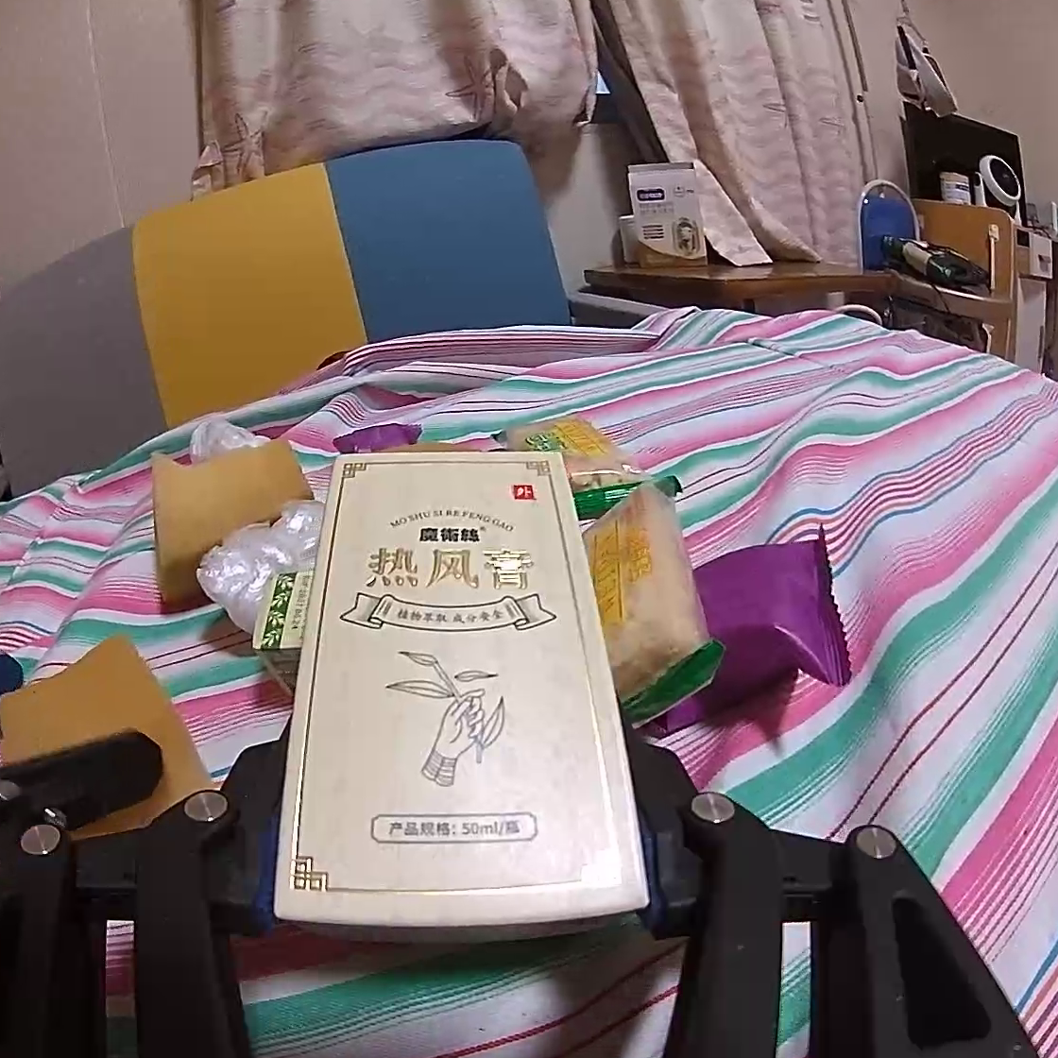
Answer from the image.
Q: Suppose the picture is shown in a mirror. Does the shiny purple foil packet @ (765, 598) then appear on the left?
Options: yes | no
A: yes
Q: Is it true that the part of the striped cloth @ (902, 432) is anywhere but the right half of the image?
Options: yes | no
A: no
